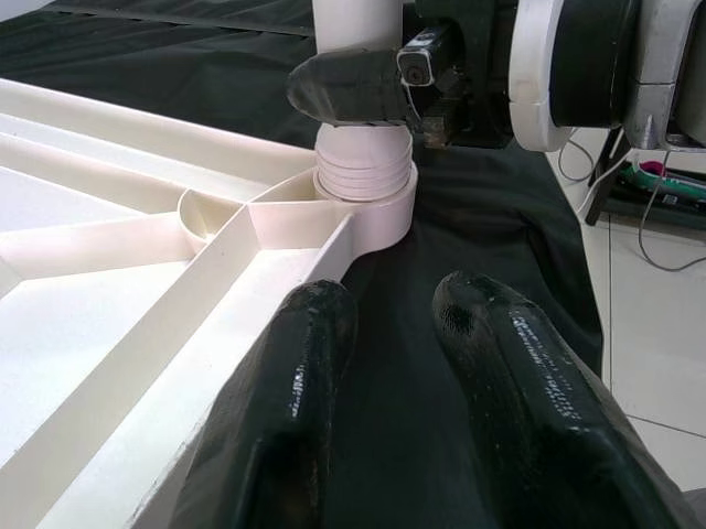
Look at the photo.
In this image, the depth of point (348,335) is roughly 9.6 centimetres.
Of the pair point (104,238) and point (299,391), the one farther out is point (104,238).
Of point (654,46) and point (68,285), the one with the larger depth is point (68,285).
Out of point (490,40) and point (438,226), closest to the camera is point (490,40).
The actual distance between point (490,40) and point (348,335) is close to 8.8 centimetres.
